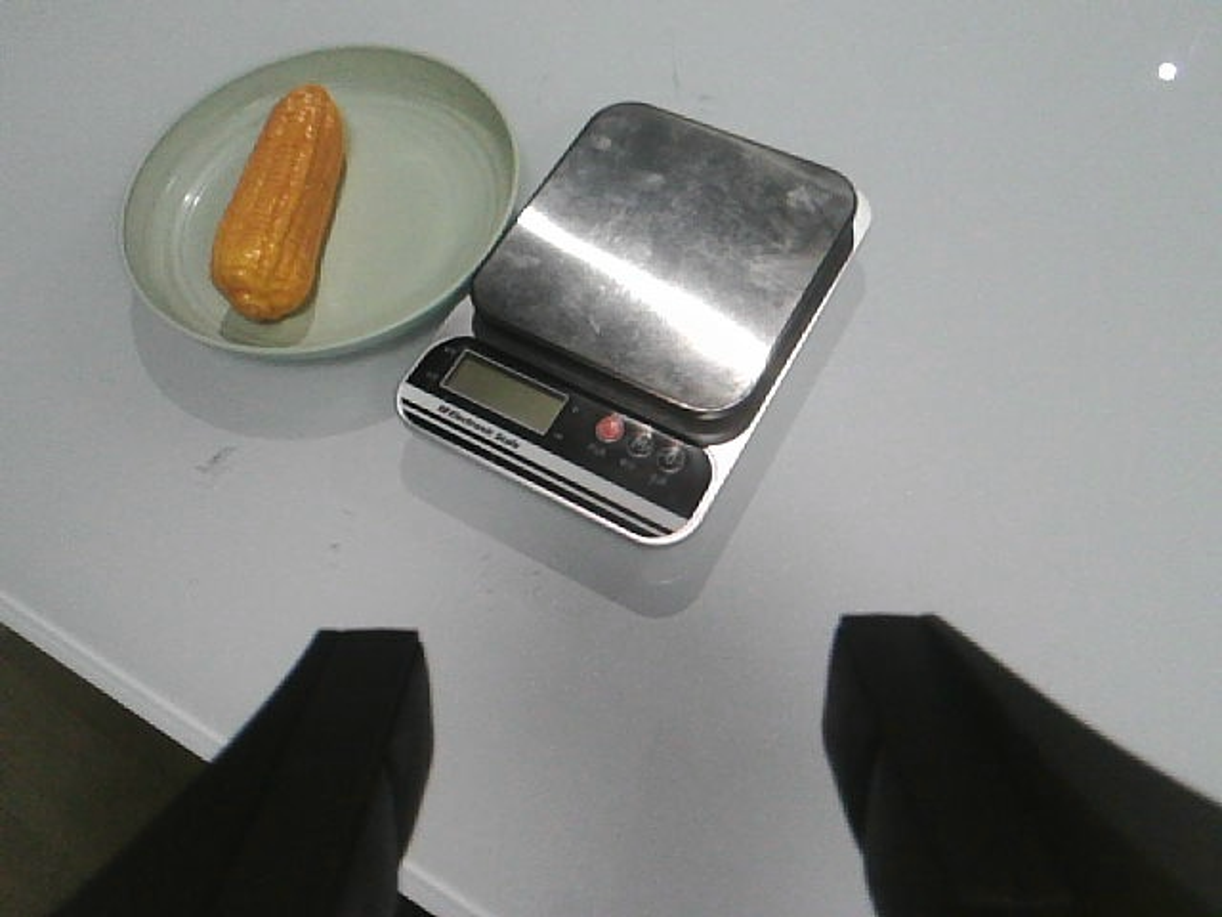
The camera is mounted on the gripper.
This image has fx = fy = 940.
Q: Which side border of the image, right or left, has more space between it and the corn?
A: right
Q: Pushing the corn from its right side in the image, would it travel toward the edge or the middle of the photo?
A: the edge
